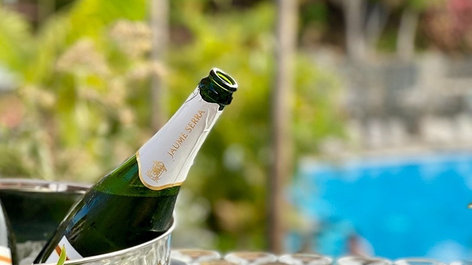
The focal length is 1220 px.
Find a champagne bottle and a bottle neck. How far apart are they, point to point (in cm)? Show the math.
Champagne bottle: at (142, 181), depth ≈ 119.1 cm
Bottle neck: at (177, 143), depth ≈ 115.2 cm
Offset in the image plane ≈ 4.7 cm
Depth offset = 119.1 − 115.2 = 3.9 cm
Distance = √(offset in the image plane² + depth offset²) = √(4.7² + 3.9²) = 6.1 cm
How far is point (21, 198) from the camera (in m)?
1.310
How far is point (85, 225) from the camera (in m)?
1.192
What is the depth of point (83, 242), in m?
1.183
